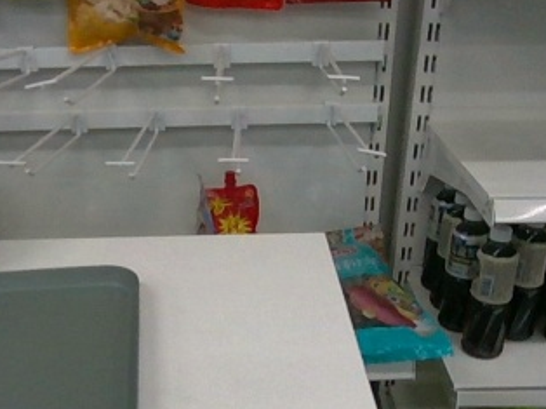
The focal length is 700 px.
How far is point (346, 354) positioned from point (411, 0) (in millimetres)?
728

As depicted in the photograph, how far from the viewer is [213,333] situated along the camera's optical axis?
58.9 cm

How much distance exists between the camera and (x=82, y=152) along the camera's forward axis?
3.840ft

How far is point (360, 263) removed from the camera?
3.697 ft

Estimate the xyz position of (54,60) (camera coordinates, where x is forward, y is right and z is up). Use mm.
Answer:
(1094, -336, 221)

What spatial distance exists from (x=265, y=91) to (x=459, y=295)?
44.4 centimetres

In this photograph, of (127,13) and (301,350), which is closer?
(301,350)

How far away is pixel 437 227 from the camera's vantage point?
118.9cm

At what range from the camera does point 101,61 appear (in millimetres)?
1094

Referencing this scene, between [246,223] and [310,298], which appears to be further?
[246,223]

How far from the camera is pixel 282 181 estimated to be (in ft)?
3.971

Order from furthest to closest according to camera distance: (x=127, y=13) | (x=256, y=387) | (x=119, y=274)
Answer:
1. (x=127, y=13)
2. (x=119, y=274)
3. (x=256, y=387)

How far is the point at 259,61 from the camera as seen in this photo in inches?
44.17

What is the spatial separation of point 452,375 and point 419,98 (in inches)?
17.73

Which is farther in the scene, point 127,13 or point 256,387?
point 127,13

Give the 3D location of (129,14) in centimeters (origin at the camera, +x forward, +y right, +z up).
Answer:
(103.9, -20.7, 27.2)

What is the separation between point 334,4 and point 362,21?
0.171ft

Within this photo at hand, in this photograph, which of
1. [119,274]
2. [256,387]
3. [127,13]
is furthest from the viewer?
[127,13]

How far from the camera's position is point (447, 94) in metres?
1.178

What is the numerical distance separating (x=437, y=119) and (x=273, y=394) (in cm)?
77.6

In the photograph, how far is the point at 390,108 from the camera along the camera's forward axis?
119.1 centimetres

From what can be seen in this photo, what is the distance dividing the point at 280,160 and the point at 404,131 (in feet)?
0.695

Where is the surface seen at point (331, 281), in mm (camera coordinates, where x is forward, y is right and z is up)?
(673, 57, -75)
